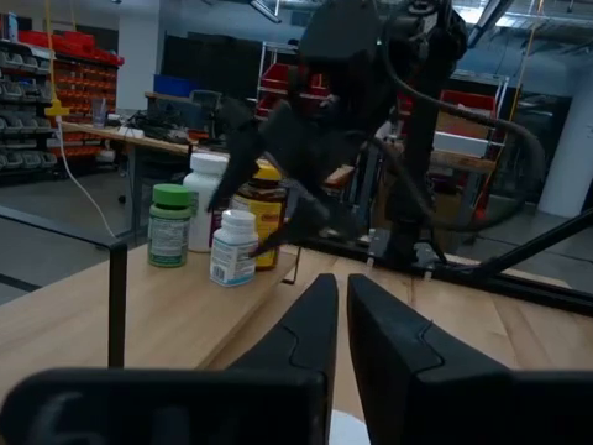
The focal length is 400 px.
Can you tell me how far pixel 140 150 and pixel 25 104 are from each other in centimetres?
189.5

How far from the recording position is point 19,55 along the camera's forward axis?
3.670 metres

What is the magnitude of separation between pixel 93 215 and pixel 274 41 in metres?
2.792

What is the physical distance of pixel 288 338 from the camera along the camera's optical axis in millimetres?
69

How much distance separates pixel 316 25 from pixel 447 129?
2.582 m

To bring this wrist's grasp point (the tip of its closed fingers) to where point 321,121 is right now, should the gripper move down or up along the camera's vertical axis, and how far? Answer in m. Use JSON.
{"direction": "up", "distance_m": 0.112}

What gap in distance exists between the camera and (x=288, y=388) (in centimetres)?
3.5

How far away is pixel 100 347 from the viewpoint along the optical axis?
33.1 centimetres

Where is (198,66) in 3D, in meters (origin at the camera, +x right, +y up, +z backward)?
(-1.083, 1.729, -4.468)

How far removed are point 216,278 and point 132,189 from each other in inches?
105.49

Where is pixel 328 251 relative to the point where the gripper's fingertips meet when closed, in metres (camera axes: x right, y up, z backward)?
(0.049, -0.037, -0.684)

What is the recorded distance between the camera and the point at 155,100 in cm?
418.3

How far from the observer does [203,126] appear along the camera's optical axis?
346.4 centimetres

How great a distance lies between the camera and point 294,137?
342 mm

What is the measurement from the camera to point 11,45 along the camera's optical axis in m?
3.547

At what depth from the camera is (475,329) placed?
0.567 meters

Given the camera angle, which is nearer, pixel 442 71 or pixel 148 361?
pixel 148 361

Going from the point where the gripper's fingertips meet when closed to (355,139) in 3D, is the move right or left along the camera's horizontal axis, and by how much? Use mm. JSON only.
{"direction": "right", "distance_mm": 40}

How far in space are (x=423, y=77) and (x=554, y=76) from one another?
470.2 centimetres

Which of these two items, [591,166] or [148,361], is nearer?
[148,361]

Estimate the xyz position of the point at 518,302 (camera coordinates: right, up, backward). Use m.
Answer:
(0.397, -0.142, -0.696)

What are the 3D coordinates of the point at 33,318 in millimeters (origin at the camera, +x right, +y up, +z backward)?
(-231, -84, -357)

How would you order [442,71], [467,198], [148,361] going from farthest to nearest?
[467,198] > [442,71] > [148,361]

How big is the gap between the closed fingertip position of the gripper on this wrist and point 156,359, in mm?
271

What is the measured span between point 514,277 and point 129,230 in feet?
9.174

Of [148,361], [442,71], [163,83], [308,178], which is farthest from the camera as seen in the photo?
[163,83]

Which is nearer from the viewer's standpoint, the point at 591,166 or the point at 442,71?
the point at 442,71
